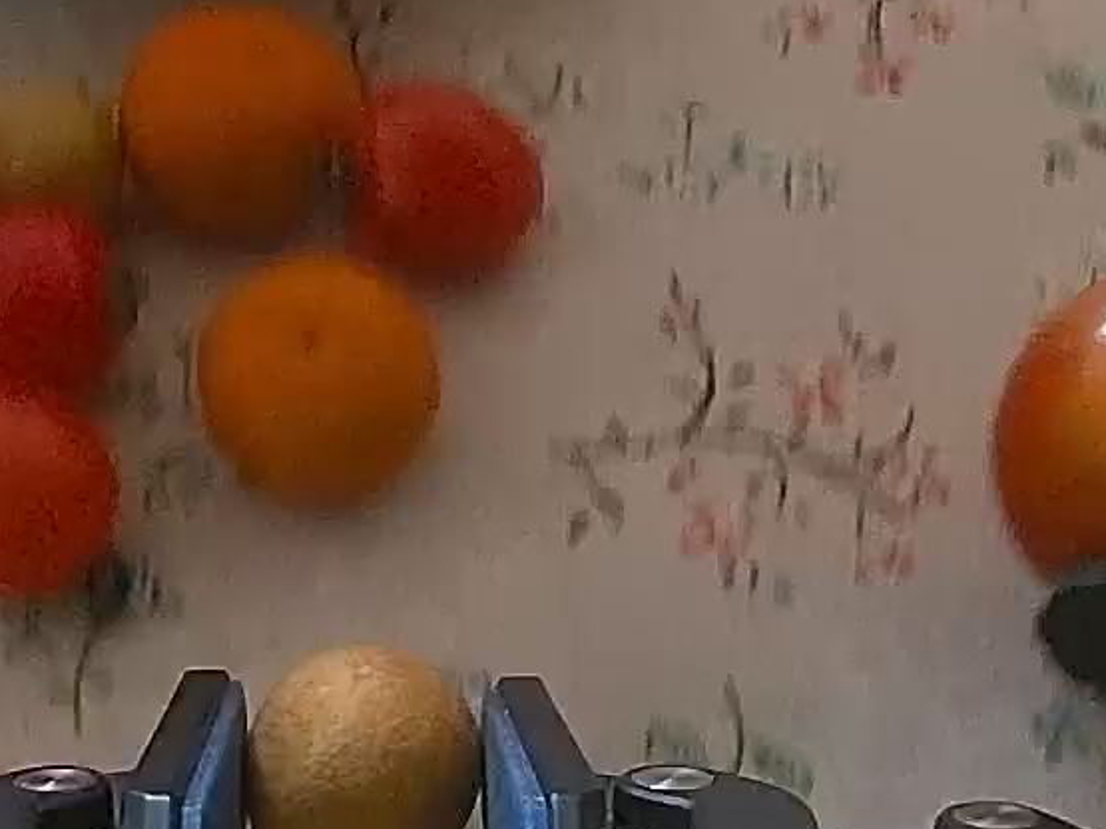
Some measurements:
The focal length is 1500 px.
If arms enter from the left and right edges of the photo and the nearer arm always does the grasp, should the right arm take the small tan round fruit at x=359, y=764? Format: JSON
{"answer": "no"}
Viewed upside down, would the orange fruit at x=315, y=349 look lower in the photo than the small tan round fruit at x=359, y=764? Format: JSON
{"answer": "yes"}
